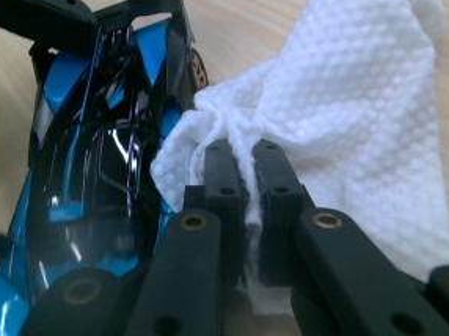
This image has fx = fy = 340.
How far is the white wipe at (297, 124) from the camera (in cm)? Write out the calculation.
Actual span: about 6.9 cm
Edge pixels: (172, 133), (435, 115)
Span in pixels = sqrt((435 - 172)^2 + (133 - 115)^2) = 264 px
Depth = focal length * actual span / span in pixels = 340 * 6.9 / 264 = 8.9 cm
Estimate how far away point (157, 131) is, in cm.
9.5
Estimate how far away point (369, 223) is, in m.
0.083
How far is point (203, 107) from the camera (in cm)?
10.0
